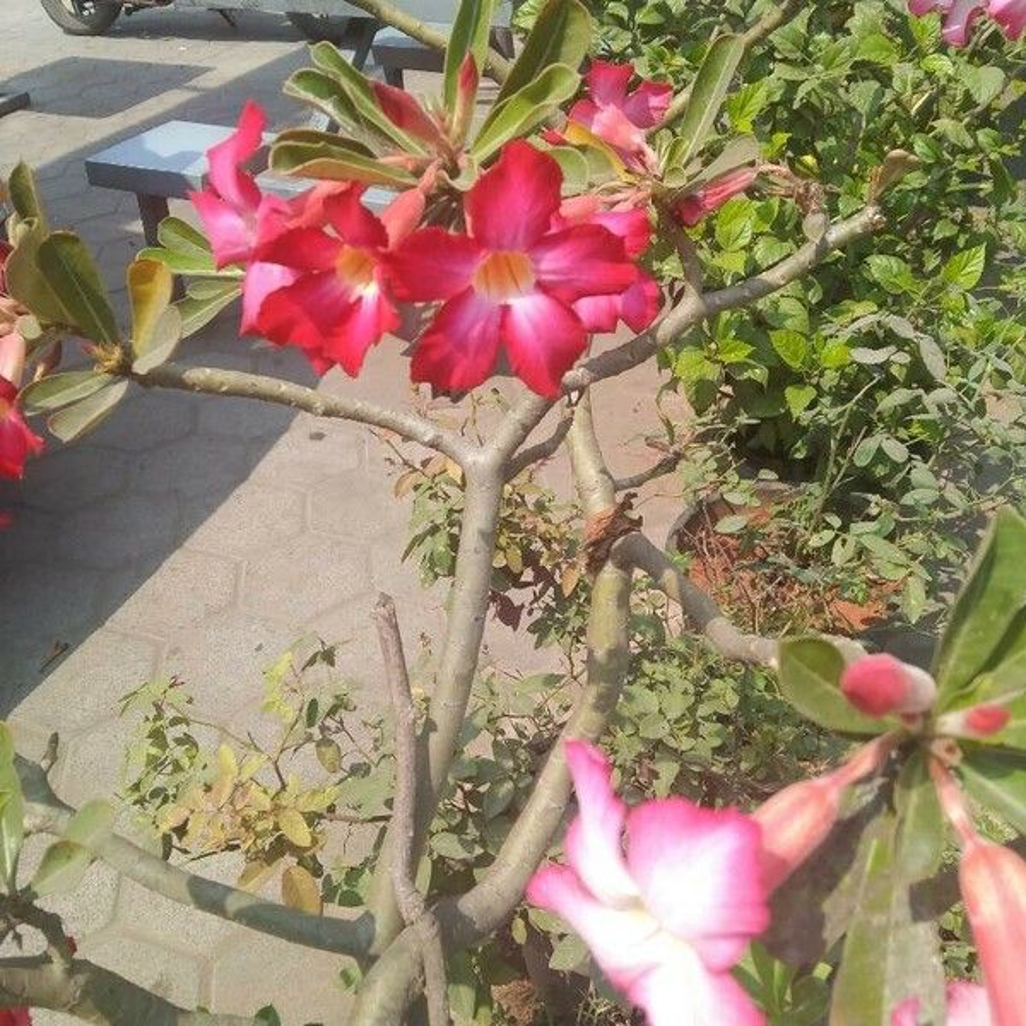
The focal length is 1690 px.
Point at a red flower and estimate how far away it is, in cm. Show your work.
Pixel: (507, 281)
Edges: (445, 387), (558, 165)
Span in the image = √((558 − 445)² + (387 − 165)²) = 249 px
Real span ≈ 6.7 cm
Distance from the camera = focal length × real span ÷ span in the image = 1690 × 6.7 ÷ 249 = 45.5 cm
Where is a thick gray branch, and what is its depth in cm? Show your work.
Pixel: (306, 404)
Edges: (129, 373), (471, 448)
Span in the image = √((471 − 129)² + (448 − 373)²) = 350 px
Real span ≈ 11.4 cm
Distance from the camera = focal length × real span ÷ span in the image = 1690 × 11.4 ÷ 350 = 55.0 cm
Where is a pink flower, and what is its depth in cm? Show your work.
Pixel: (660, 898)
Edges: (568, 744), (742, 1025)
Span in the image = √((742 − 568)² + (1025 − 744)²) = 331 px
Real span ≈ 7.7 cm
Distance from the camera = focal length × real span ÷ span in the image = 1690 × 7.7 ÷ 331 = 39.3 cm
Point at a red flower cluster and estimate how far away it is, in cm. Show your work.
Pixel: (400, 262)
Edges: (212, 238), (657, 293)
Span in the image = √((657 − 212)² + (293 − 238)²) = 448 px
Real span ≈ 12.1 cm
Distance from the camera = focal length × real span ÷ span in the image = 1690 × 12.1 ÷ 448 = 45.6 cm
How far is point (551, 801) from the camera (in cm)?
63.1
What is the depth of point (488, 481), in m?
0.573
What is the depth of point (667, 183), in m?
0.529
